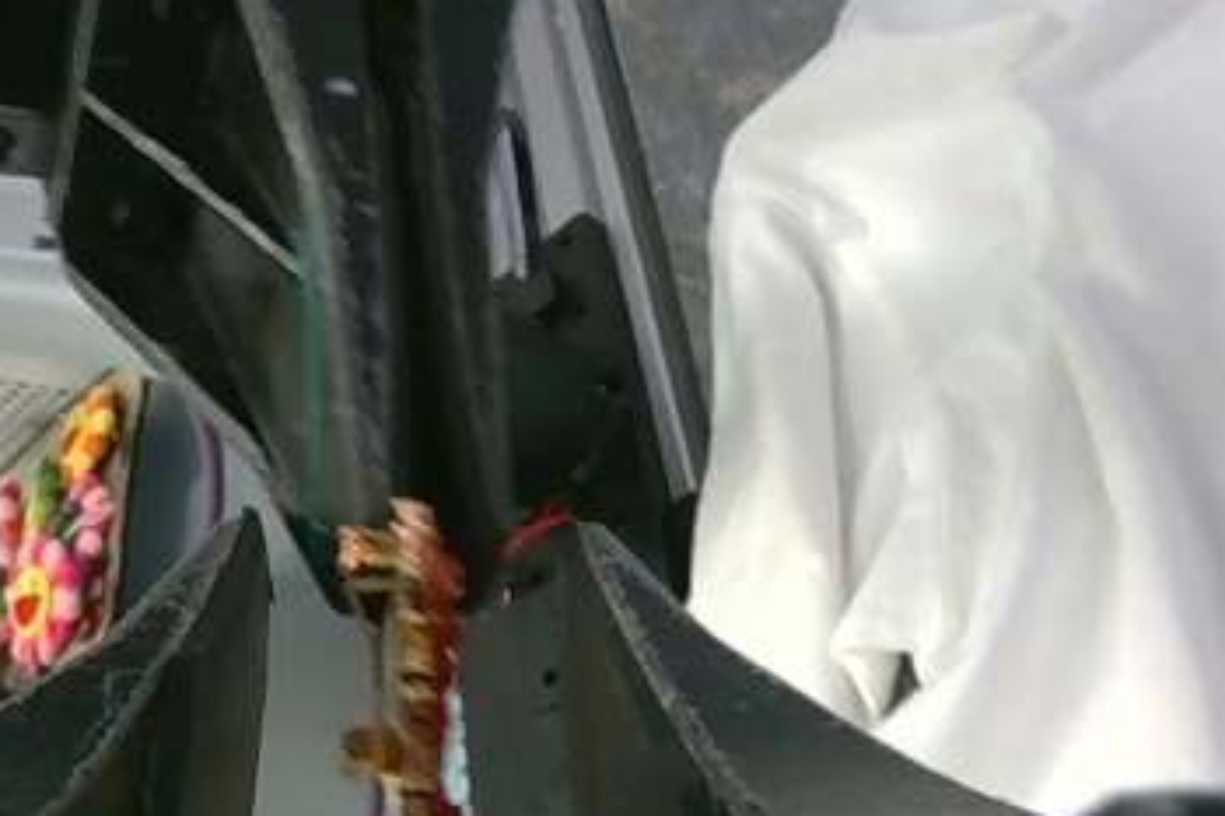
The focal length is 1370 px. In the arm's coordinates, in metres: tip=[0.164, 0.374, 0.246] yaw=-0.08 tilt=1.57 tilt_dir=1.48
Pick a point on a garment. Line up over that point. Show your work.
Garment: pixel (1132, 260)
Where the gripper would land: (413, 552)
Gap right in the image ≈ 0.037 m
Gap up in the image ≈ 0.160 m
Image right, in the arm's axes = (cos(yaw), sin(yaw)) = (cos(-0.08), sin(-0.08)) = (0.997, -0.080)
Image up, in the arm's axes = (-sin(yaw), cos(yaw)) = (0.080, 0.997)
Move = gap right * image right + gap up * image up = 0.037 * (0.997, -0.080) + 0.160 * (0.080, 0.997) = (0.050, 0.157) m
Target = tip + move = (0.164, 0.374) + (0.050, 0.157) = (0.214, 0.531) m
Distance to move = sqrt(0.050^2 + 0.157^2) = 0.165 m
Lined up to begin with (within 0.02 m)? 0.165 >= 0.02, so no
